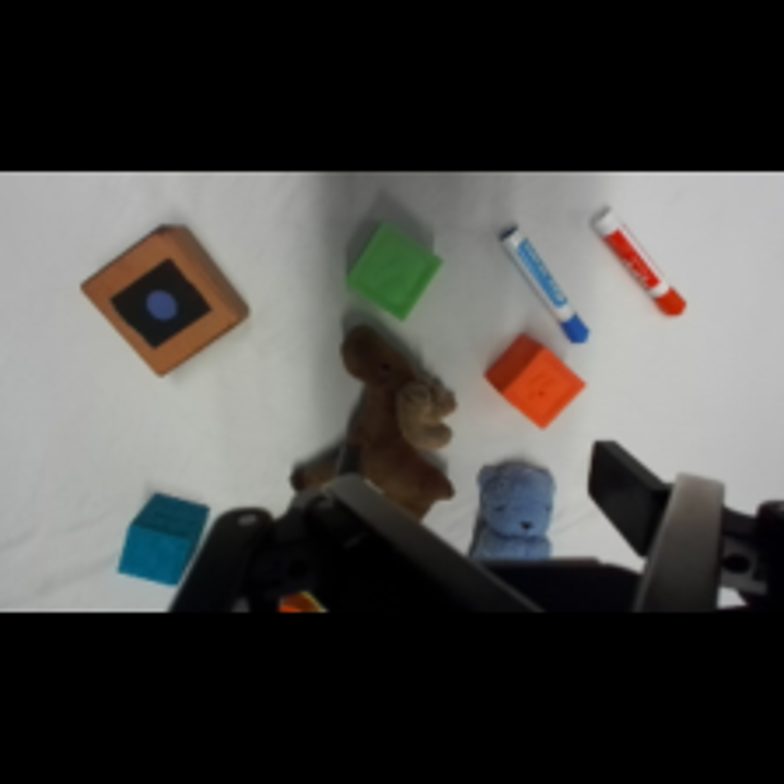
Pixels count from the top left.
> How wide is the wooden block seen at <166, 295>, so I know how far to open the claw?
8.7 centimeters
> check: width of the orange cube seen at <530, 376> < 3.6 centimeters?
No
